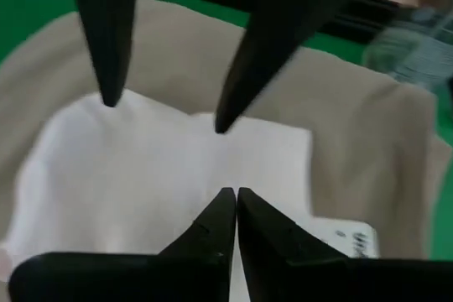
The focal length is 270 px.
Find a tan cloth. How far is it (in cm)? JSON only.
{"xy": [367, 113], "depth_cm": 17.3}
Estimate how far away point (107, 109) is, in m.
0.150
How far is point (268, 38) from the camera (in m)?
0.075
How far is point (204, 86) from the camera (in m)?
0.179
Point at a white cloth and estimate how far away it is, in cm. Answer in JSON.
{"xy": [130, 164], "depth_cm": 14.0}
